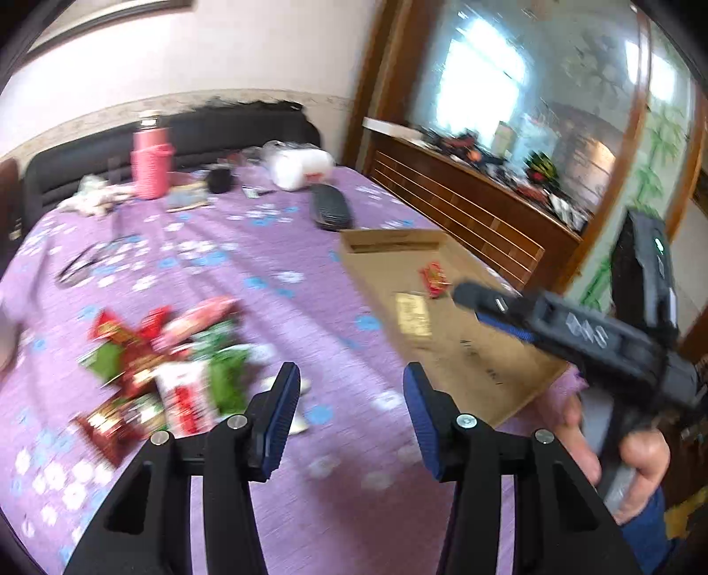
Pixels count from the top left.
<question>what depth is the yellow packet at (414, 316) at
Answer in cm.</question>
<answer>About 30.2 centimeters</answer>
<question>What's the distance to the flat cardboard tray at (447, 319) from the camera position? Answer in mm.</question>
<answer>About 328 millimeters</answer>
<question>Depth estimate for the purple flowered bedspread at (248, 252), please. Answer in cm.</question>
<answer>About 34.3 centimeters</answer>
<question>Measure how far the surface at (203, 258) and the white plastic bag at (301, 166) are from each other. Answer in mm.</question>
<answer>About 289 millimeters</answer>
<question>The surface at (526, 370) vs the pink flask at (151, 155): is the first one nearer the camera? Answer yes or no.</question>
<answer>Yes</answer>
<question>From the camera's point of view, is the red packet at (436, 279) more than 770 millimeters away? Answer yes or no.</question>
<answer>No</answer>
